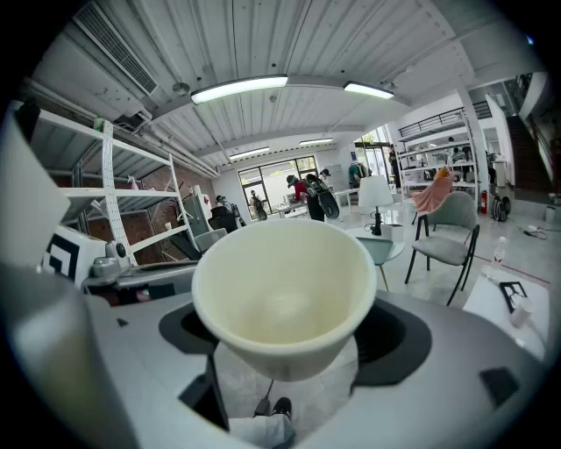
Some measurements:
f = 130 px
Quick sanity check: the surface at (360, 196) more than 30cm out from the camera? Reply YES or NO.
YES.
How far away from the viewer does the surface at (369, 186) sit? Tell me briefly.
Looks like 68cm.
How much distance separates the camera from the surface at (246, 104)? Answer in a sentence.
I'd say 194cm.
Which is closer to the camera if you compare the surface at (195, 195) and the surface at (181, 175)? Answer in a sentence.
The surface at (195, 195) is closer to the camera.
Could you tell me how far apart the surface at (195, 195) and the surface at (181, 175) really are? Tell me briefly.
Estimated: 111cm.
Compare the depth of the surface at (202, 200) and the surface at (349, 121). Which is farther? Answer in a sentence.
The surface at (349, 121) is the more distant one.
